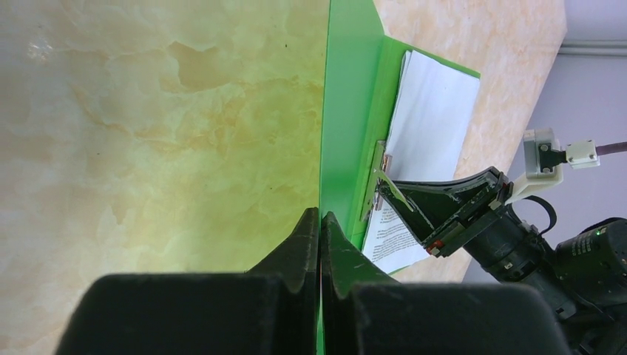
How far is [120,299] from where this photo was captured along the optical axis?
0.032 meters

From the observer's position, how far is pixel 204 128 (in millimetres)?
219

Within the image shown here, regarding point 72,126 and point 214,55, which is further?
point 214,55

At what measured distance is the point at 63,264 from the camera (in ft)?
0.606

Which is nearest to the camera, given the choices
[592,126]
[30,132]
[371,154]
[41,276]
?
[30,132]

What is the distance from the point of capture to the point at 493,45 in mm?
495

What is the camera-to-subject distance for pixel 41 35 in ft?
0.491

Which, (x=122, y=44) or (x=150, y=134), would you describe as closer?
(x=122, y=44)

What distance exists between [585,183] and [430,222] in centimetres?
64.7

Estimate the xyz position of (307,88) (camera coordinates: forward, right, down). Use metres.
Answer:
(0.270, -0.009, -0.075)

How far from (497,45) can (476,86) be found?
0.083m

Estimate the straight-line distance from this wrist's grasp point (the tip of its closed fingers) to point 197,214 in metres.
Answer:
0.124

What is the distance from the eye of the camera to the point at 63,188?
17.4 cm

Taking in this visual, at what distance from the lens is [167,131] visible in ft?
0.663

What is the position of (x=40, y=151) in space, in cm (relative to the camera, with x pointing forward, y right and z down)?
(16.2, -14.3, -1.3)

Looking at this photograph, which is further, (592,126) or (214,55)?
(592,126)

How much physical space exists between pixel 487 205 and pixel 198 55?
10.89 inches

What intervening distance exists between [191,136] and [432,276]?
562mm

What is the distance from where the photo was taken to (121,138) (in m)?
0.186

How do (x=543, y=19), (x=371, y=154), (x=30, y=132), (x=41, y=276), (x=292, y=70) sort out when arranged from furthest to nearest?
(x=543, y=19)
(x=371, y=154)
(x=292, y=70)
(x=41, y=276)
(x=30, y=132)

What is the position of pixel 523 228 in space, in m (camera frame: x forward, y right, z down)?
(0.304, 0.197, 0.049)

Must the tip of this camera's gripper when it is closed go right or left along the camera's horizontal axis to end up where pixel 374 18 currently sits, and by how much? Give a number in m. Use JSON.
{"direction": "right", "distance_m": 0.051}

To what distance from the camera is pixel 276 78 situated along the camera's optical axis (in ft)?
0.806

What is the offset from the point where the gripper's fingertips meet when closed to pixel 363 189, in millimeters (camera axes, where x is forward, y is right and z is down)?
(213, 50, -6)

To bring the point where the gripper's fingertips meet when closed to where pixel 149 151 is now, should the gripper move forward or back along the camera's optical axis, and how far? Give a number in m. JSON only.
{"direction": "forward", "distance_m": 0.050}

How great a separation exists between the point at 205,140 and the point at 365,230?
23.8 cm

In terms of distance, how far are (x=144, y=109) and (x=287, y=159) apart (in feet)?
0.394
